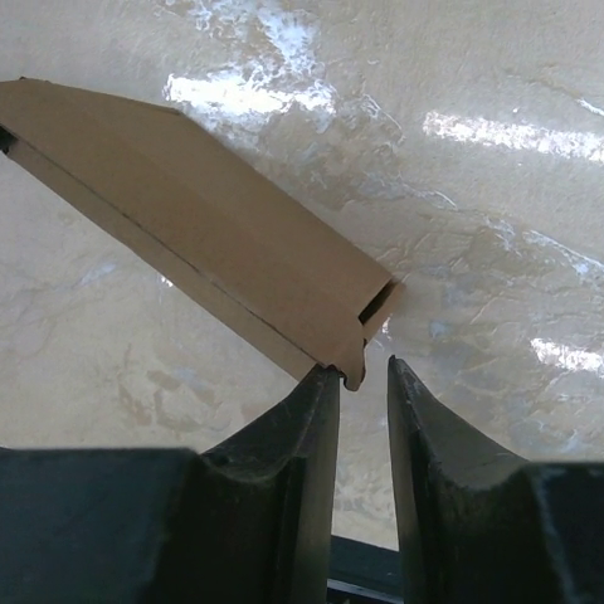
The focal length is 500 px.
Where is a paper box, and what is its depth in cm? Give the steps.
Position in the image: (135, 164)
Edges: (21, 79), (363, 342)
Apparent span = sqrt((363 - 21)^2 + (342 - 79)^2) = 431 px
Physical span: about 13.1 cm
Depth = focal length * physical span / apparent span = 500 * 13.1 / 431 = 15.2 cm
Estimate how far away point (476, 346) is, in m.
0.228
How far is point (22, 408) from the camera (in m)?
0.283
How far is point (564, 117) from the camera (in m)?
0.201
